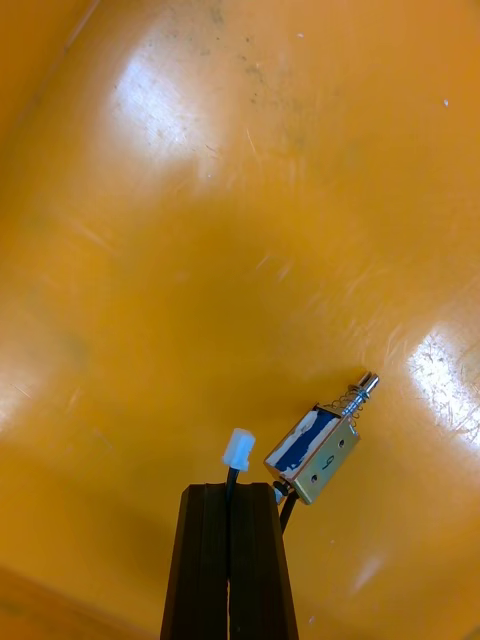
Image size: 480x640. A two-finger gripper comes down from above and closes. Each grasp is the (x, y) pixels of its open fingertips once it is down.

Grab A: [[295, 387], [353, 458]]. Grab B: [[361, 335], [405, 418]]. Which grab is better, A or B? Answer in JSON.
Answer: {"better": "A", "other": "misses"}

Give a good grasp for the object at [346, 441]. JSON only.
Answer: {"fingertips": [[293, 394], [343, 461]]}

